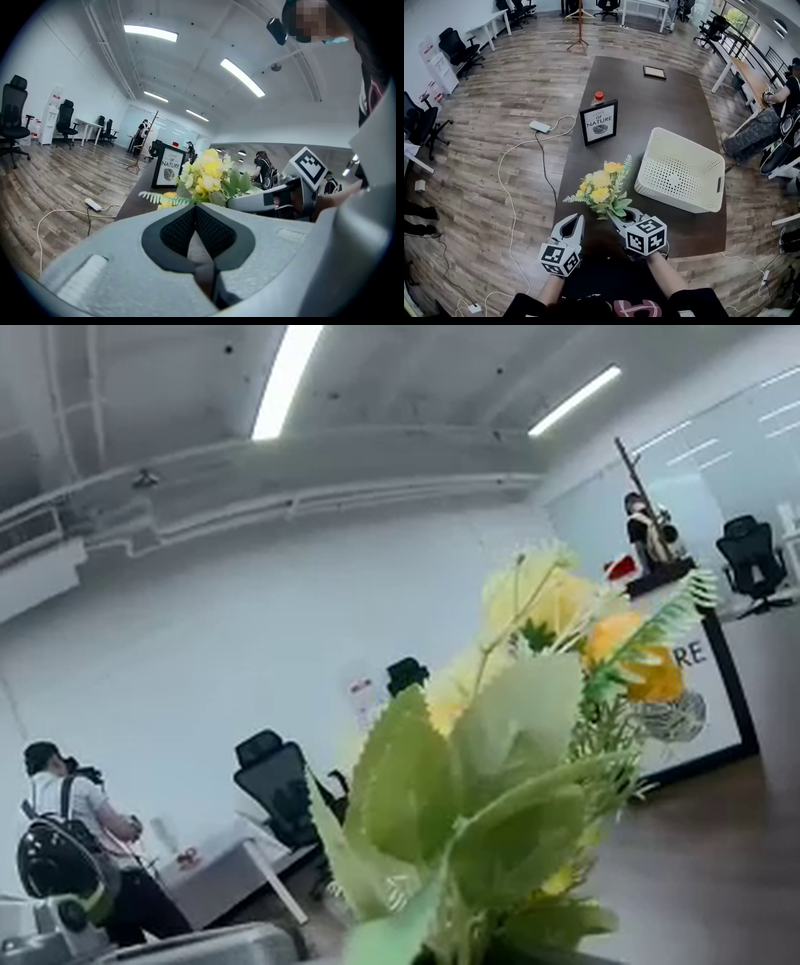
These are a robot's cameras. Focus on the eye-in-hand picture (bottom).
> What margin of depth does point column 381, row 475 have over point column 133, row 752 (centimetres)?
138 centimeters
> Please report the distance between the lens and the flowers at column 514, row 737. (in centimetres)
9 centimeters
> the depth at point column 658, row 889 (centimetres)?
19 centimeters
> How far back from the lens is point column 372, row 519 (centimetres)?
444 centimeters
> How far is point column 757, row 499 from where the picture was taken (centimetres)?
307 centimeters
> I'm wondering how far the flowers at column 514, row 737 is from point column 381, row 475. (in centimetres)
448 centimeters
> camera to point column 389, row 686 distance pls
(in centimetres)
384 centimeters
